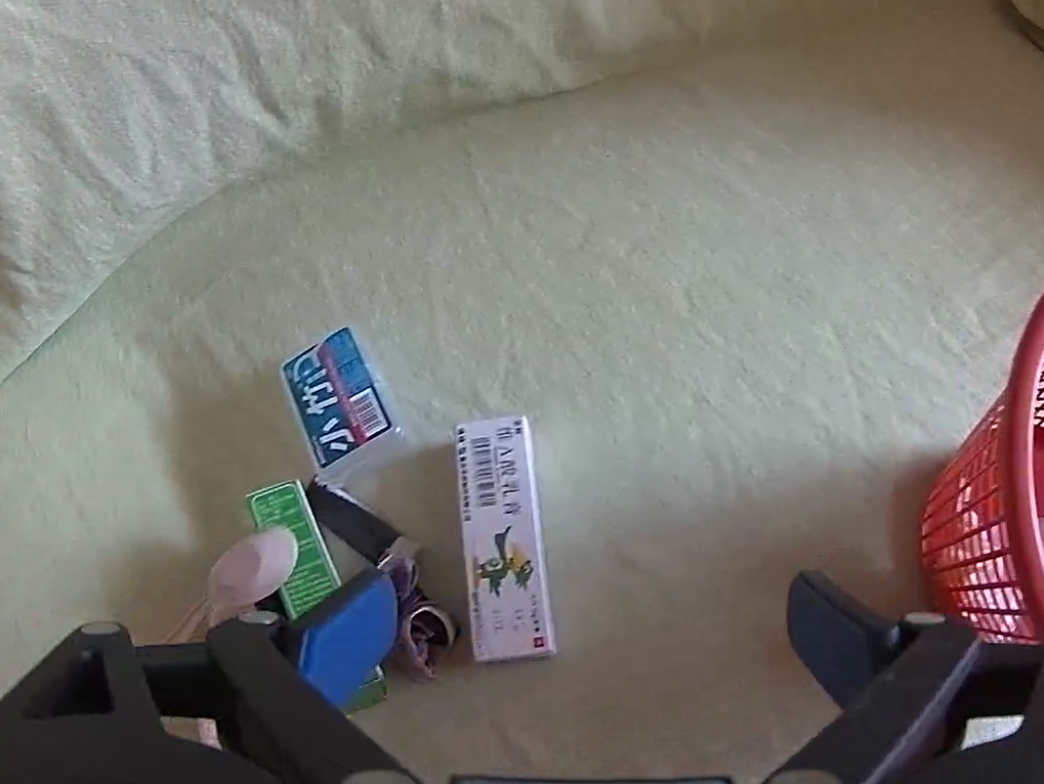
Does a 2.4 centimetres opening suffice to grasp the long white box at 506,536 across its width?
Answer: no
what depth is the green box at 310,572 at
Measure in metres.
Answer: 0.336 metres
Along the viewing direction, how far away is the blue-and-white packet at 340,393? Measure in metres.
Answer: 0.397 metres
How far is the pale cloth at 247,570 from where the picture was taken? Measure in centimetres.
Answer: 32.3 centimetres
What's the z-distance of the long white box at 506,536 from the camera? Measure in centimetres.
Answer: 36.1 centimetres
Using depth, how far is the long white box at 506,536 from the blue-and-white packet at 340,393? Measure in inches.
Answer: 5.1 inches
